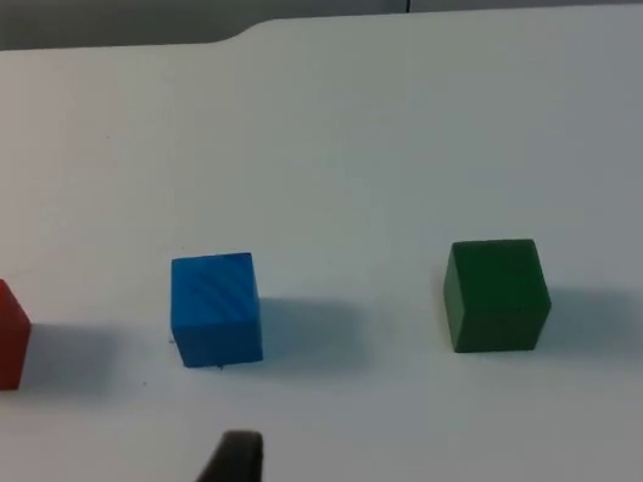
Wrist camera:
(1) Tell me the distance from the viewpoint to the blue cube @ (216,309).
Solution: About 16.7 inches.
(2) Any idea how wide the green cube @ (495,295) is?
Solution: About 2.6 inches.
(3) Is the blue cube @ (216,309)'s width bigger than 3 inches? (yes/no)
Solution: No.
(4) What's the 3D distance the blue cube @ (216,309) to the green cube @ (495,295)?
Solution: About 6.3 inches.
